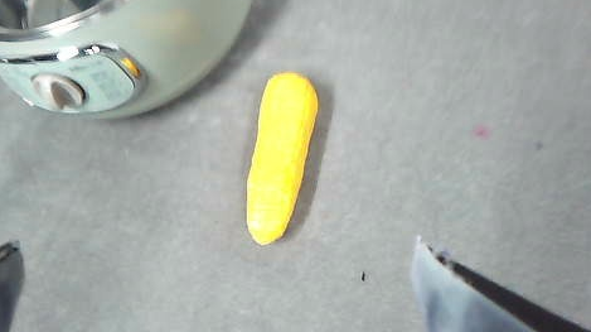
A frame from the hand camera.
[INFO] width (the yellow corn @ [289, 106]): 37 mm
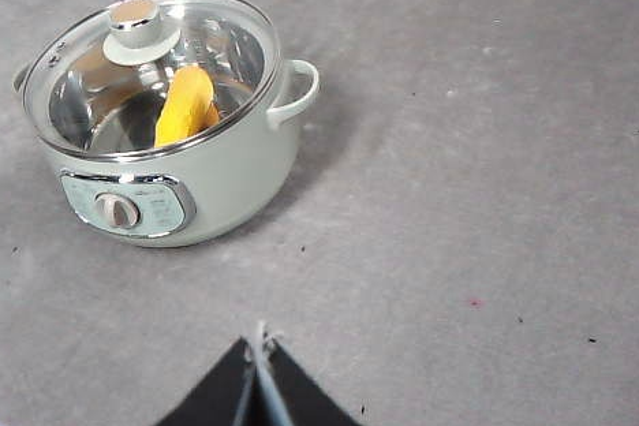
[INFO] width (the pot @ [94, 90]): 224 mm
